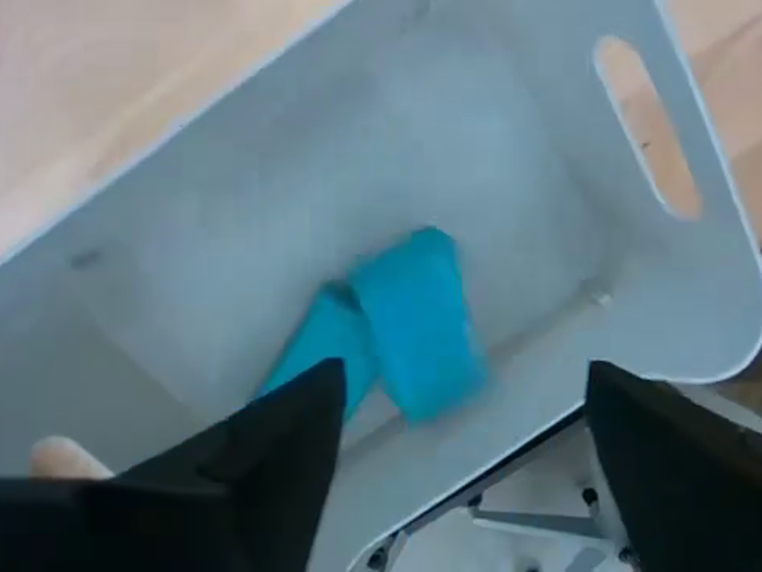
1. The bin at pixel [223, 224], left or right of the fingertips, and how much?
Left 8.2 centimetres
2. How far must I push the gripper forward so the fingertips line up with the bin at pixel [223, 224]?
9.1 centimetres
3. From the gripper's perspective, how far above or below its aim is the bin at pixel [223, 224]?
Up 1.4 centimetres
